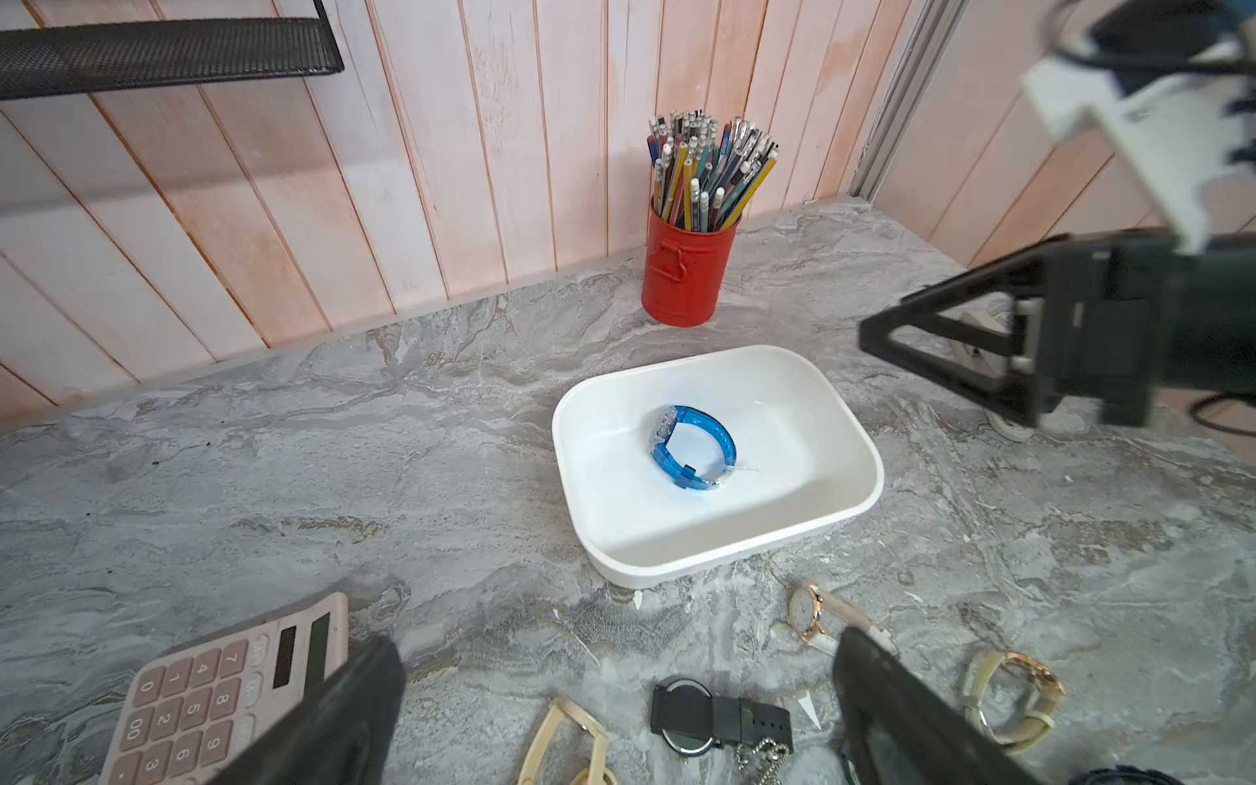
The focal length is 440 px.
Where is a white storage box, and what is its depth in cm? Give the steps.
Position in the image: (656, 532)
Edge pixels: (686, 358), (746, 556)
Span in the image = √((746 − 686)² + (556 − 358)²) = 207 px
Real span ≈ 16.6 cm
Depth = focal length × real span / span in the image = 440 × 16.6 / 207 = 35.3 cm
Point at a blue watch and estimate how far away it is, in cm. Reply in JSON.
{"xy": [674, 415], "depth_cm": 38.6}
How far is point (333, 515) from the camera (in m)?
0.360
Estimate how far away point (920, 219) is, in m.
0.690
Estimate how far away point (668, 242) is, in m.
0.434
